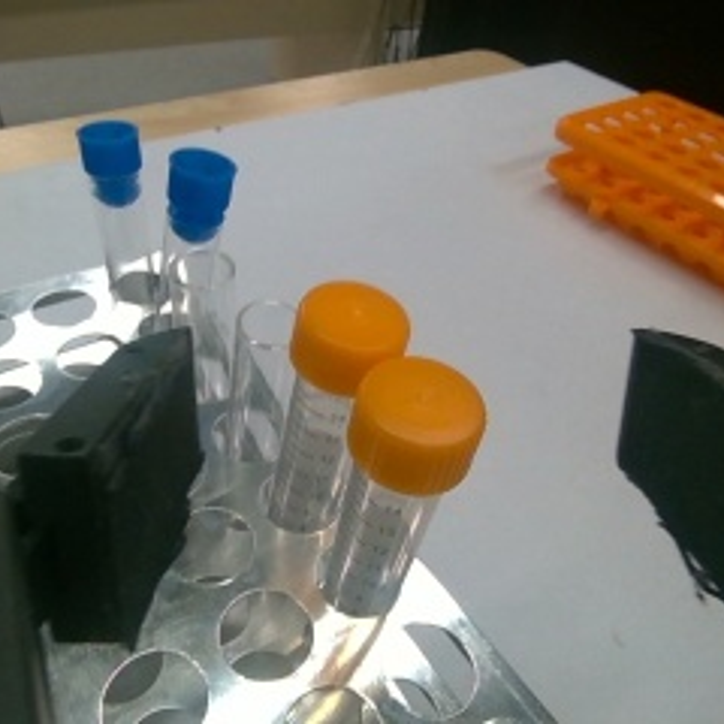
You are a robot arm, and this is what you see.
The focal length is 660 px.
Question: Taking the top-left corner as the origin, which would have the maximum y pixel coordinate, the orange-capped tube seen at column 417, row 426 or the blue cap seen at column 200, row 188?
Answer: the orange-capped tube

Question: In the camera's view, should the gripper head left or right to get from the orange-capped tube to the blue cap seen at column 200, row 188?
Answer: left

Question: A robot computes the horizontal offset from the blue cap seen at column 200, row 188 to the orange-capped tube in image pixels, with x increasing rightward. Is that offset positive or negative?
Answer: positive

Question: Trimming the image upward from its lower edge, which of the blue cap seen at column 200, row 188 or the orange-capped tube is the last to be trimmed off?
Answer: the blue cap

